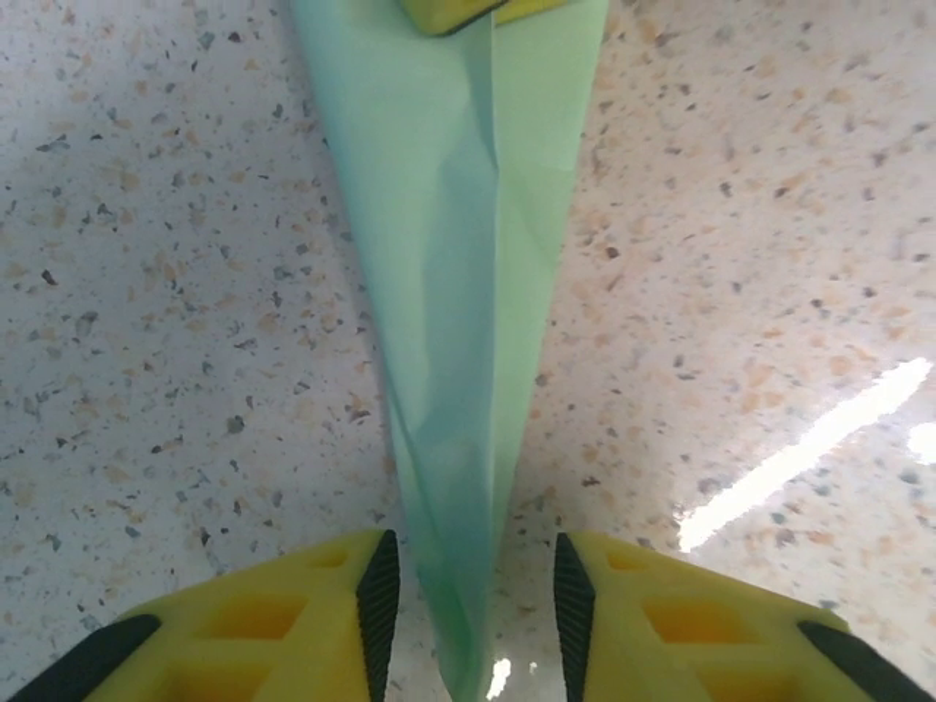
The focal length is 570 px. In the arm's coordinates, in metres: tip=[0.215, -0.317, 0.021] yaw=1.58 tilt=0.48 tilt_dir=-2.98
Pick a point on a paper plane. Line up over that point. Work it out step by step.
Paper plane: at (454, 293)
Spot straight below the gripper: (480, 540)
Offset right in the image ≈ -0.004 m
Offset up in the image ≈ 0.044 m
Image right, in the arm's axes = (cos(yaw), sin(yaw)) = (cos(1.58), sin(1.58)) = (-0.009, 1.000)
Image up, in the arm's axes = (-sin(yaw), cos(yaw)) = (-1.000, -0.009)
Move = offset right · image right + offset up · image up = -0.004 · (-0.009, 1.000) + 0.044 · (-1.000, -0.009) = (-0.044, -0.004) m
Goal = tip + move = (0.215, -0.317) + (-0.044, -0.004) = (0.171, -0.321) m
Length of the move = √((-0.044)² + (-0.004)²) = 0.044 m
Lined up before moving (within 0.02 m)? 0.044 ≥ 0.02, so no
